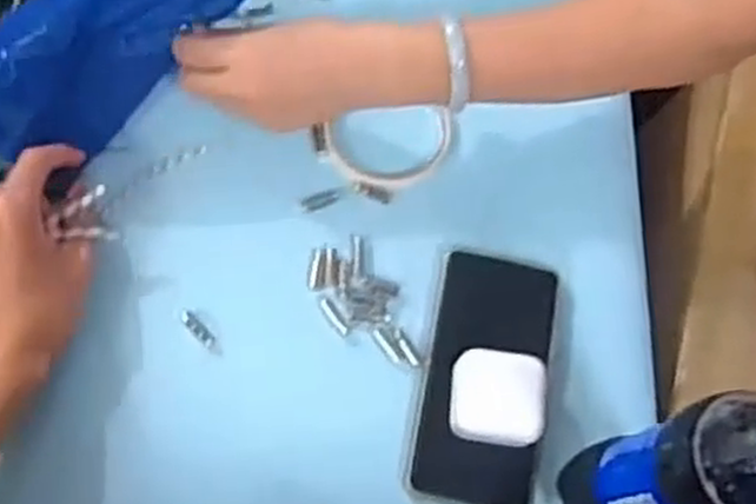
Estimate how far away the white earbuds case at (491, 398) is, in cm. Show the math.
Opposite edges: (497, 350), (497, 446)
Physical size ≈ 5.9 cm
Size in the image = 446 − 350 = 96 px
Focal length ≈ 930 px
Distance = focal length × physical size / size in the image = 930 × 5.9 / 96 = 57.2 cm
